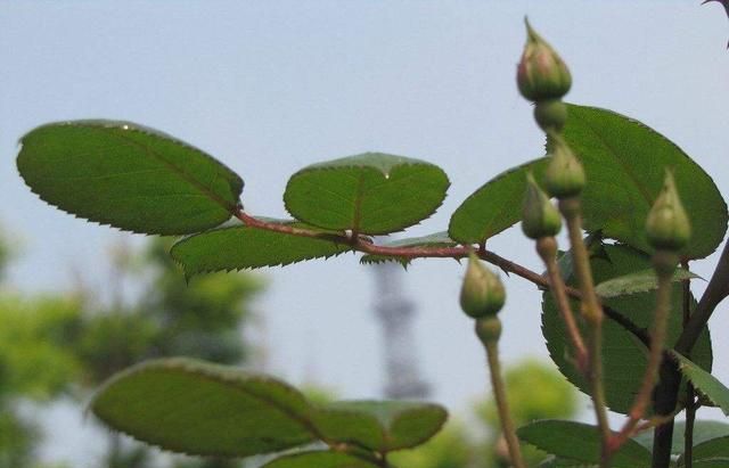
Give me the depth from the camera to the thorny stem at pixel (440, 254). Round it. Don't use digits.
Forty-six centimetres

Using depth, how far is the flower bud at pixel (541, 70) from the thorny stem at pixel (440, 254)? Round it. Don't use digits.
Ten centimetres

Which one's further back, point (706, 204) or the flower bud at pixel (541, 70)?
Point (706, 204)

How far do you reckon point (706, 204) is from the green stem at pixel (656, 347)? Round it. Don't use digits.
Fifteen centimetres

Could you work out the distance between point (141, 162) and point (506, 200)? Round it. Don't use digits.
Nine centimetres

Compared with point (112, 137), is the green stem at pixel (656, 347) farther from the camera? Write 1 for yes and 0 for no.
0

